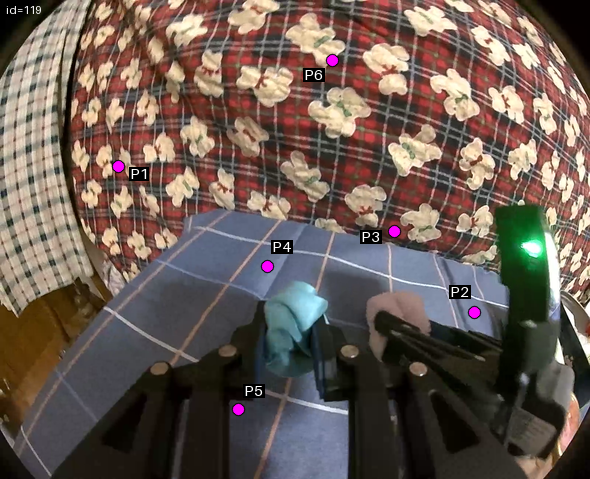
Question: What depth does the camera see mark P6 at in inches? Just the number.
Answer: 7.8

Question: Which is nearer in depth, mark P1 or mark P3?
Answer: mark P3

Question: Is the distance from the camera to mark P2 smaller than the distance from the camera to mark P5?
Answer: no

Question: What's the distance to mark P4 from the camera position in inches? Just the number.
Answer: 10.4

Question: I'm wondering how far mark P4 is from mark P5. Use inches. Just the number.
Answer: 6.5

